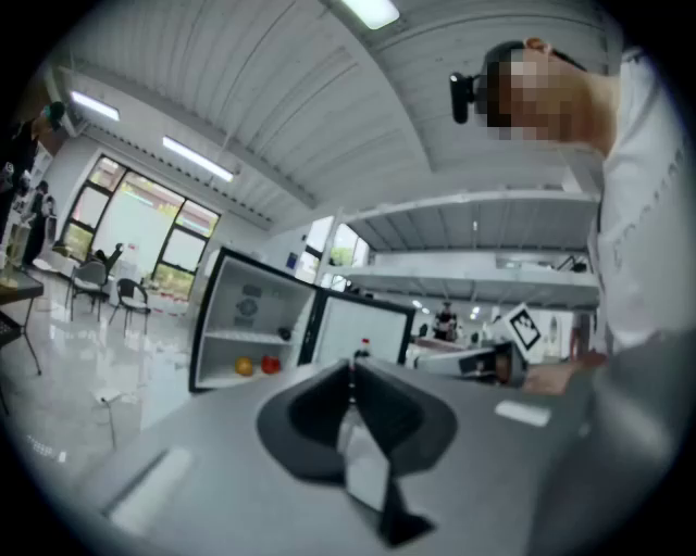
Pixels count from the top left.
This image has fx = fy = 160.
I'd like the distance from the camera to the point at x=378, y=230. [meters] 1.29 m.
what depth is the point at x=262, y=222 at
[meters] 3.69 m.
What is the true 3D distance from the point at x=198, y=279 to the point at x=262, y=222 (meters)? 1.99 m.
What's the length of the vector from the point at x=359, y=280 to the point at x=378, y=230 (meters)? 0.47 m.
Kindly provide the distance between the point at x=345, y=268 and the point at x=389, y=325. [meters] 0.51 m.
